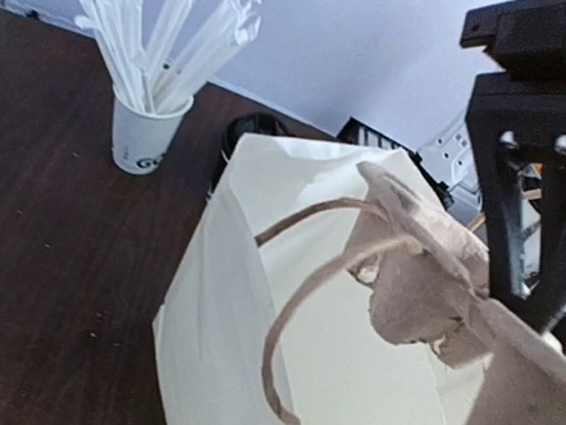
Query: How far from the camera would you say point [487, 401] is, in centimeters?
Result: about 9.2 cm
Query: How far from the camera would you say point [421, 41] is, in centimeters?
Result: about 64.0 cm
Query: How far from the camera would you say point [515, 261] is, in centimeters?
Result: about 12.2 cm
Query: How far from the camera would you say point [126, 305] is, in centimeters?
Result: about 40.5 cm
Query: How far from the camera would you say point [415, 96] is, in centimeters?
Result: about 71.9 cm
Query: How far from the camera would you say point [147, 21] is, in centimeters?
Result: about 66.3 cm
